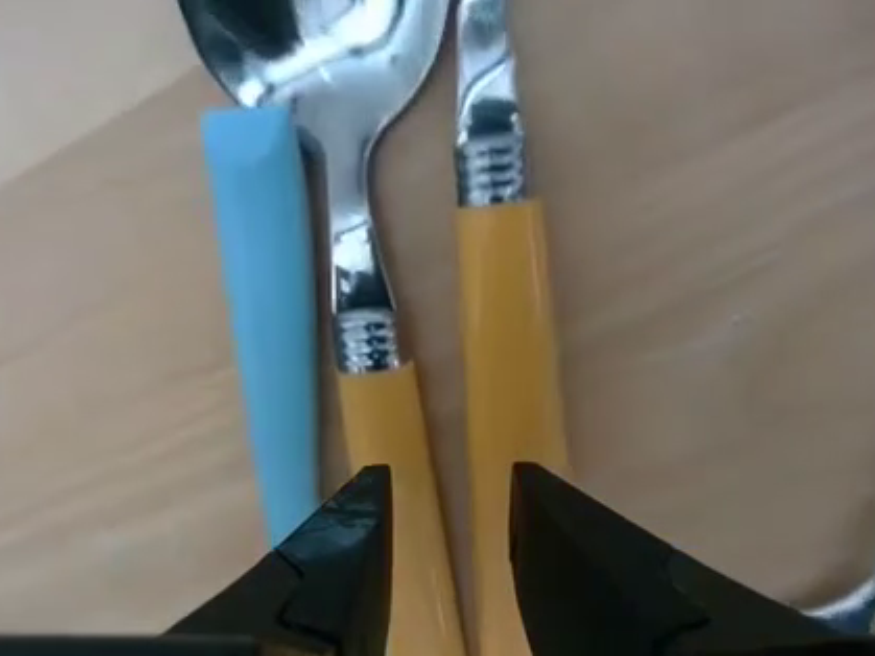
Q1. Suppose this photo were printed on window glass so it reads correctly from indoors. Seen from indoors, is the orange handle at (512, 381) to the right or left of the light-blue handle at (253, 153)?
(1) left
(2) right
A1. (2)

Q2. To give the light-blue handle at (253, 153) more sideways clearance from the orange handle at (512, 381), which way should the light-blue handle at (253, 153) be slid in the image, left or right?
(1) left
(2) right
A2. (1)

